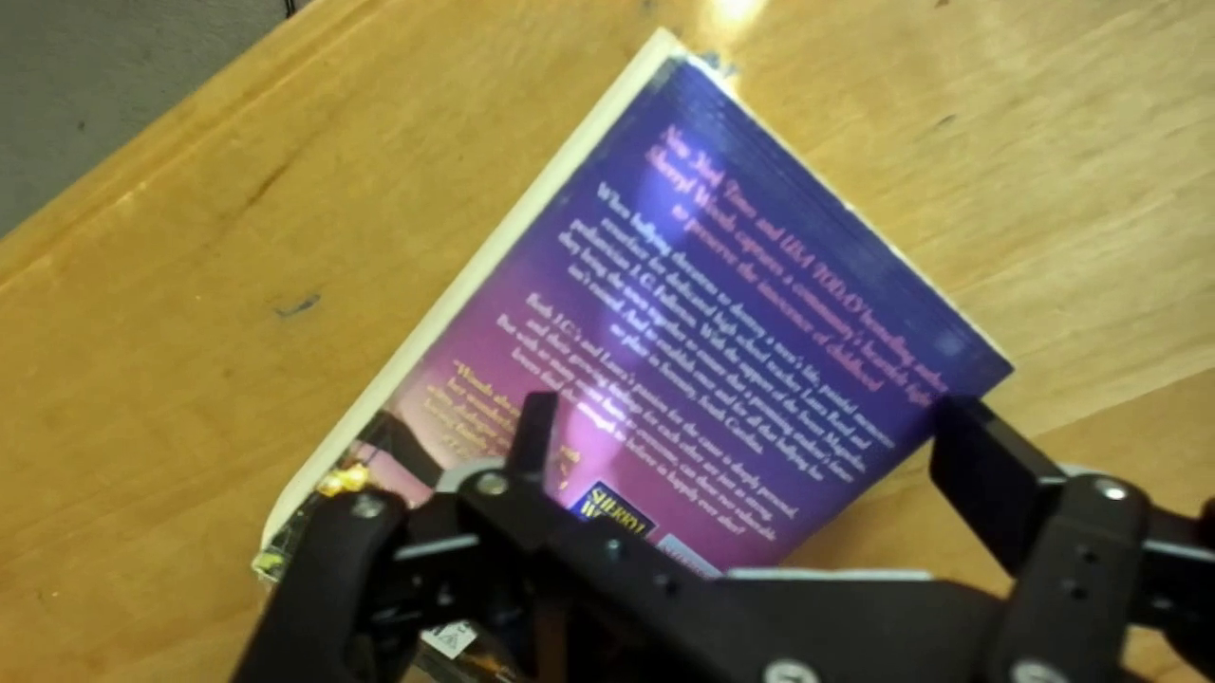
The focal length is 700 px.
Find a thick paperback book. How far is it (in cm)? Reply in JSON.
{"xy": [701, 313], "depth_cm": 15.3}
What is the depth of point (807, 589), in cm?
9.4
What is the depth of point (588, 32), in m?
0.166
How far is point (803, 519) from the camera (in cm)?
17.1
